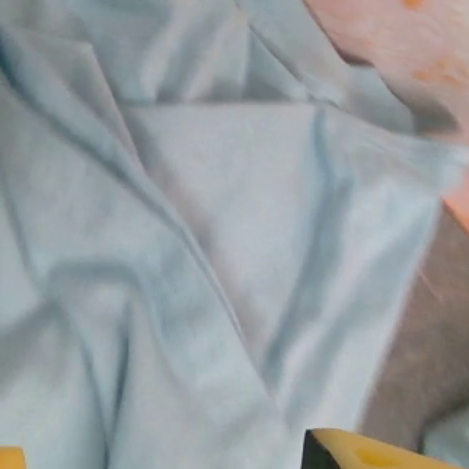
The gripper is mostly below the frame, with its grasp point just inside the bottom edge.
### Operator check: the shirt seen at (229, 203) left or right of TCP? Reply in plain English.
To line up with the shirt seen at (229, 203), the gripper must shift right.

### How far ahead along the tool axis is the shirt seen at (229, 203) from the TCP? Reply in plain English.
Ignoring sideways offset, the shirt seen at (229, 203) is ahead of the fingertips along the gripper's axis by 0.138 metres.

